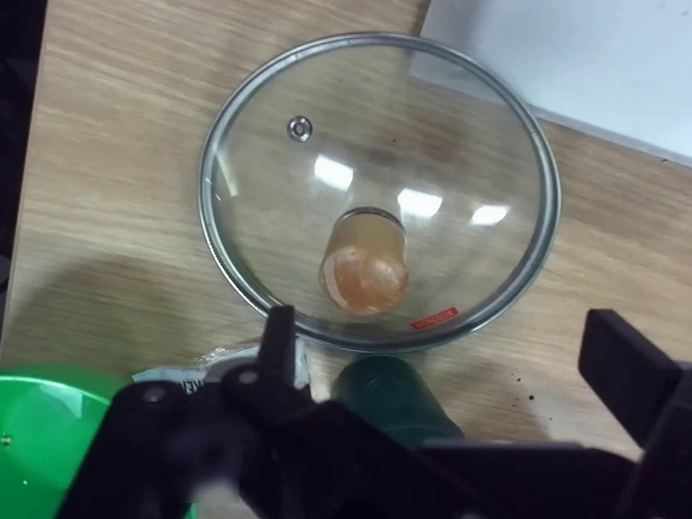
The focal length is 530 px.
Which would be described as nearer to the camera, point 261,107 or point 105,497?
point 105,497

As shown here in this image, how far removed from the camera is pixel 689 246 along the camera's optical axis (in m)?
0.32

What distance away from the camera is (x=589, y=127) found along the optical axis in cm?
24.1

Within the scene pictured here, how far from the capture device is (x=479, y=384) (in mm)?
341

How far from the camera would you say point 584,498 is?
0.08m

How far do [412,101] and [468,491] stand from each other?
0.786 ft

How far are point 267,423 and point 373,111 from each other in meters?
0.22

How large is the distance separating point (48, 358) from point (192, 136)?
0.16m

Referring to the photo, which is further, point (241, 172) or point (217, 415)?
point (241, 172)

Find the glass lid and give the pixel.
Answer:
(380, 173)

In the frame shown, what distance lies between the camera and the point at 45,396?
30.5 cm

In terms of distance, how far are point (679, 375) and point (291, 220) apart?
0.21 m

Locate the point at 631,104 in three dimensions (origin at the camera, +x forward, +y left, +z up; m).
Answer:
(0.232, -0.125, 0.068)

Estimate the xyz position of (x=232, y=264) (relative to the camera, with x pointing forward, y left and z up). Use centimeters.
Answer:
(29.0, 6.3, -0.3)

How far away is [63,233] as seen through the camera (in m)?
0.29

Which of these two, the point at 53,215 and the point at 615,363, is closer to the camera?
the point at 615,363

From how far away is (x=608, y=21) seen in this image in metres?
0.22

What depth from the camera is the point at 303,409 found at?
0.10 metres
